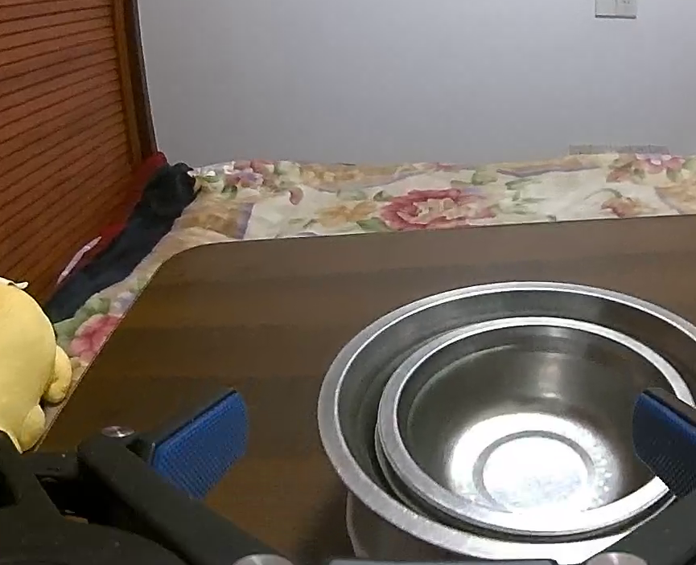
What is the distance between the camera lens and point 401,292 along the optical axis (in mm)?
468

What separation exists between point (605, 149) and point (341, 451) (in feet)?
7.666

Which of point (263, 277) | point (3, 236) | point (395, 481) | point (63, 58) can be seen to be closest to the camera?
point (395, 481)

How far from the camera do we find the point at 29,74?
97.7 centimetres

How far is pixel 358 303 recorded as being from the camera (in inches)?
18.19

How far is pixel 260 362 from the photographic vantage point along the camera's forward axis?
16.07 inches

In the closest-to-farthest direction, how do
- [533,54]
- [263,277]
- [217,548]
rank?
[217,548]
[263,277]
[533,54]

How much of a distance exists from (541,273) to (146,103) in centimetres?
122.2

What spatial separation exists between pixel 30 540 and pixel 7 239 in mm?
1051

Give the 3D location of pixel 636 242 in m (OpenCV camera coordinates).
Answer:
(0.260, -0.036, 0.502)

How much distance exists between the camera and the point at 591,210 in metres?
1.277

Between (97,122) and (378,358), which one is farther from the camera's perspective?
(97,122)

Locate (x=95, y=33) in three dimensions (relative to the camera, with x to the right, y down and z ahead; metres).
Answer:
(-0.590, -0.544, 1.193)

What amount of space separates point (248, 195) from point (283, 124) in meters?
0.974

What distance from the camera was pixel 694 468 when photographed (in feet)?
0.329

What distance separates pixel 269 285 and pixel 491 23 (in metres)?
1.929

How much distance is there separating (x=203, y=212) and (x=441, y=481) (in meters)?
1.193

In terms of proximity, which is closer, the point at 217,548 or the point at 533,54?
the point at 217,548

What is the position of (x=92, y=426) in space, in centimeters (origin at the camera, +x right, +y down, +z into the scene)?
(-17.0, 9.3, 36.3)

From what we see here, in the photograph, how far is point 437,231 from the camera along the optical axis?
0.566 metres

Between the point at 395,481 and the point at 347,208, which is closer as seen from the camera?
the point at 395,481

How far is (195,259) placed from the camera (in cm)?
57.2

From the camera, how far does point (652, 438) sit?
0.119 m
